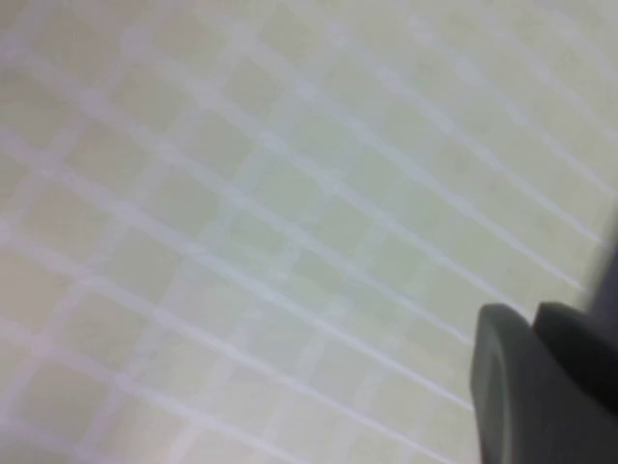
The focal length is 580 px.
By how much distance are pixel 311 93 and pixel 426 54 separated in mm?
97

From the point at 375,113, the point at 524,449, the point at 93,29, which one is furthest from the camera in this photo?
the point at 375,113

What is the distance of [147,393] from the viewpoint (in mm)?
336

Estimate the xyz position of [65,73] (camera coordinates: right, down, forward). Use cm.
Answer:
(-12.8, -9.0, 31.9)

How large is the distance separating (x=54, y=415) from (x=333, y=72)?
0.875ft

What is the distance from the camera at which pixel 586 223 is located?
481 millimetres

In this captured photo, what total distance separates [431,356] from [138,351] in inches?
8.11

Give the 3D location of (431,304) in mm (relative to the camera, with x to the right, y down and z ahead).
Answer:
(94, 47, 420)

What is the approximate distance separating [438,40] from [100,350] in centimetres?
30.8

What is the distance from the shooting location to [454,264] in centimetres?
42.8

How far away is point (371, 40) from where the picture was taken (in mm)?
397

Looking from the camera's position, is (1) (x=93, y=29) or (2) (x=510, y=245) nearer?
(1) (x=93, y=29)

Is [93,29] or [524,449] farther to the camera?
[93,29]

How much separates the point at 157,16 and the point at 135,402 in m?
0.22

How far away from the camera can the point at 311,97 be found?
1.248 feet

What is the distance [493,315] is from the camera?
0.11m

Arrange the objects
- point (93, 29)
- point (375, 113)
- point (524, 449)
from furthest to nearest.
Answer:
point (375, 113), point (93, 29), point (524, 449)

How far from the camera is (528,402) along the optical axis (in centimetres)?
8.1

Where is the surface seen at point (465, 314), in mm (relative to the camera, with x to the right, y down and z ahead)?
(122, 56, 432)

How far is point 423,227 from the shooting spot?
1.368 feet

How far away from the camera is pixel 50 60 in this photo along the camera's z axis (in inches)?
12.45

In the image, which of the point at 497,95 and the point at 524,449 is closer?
the point at 524,449

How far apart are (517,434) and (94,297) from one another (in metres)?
0.29
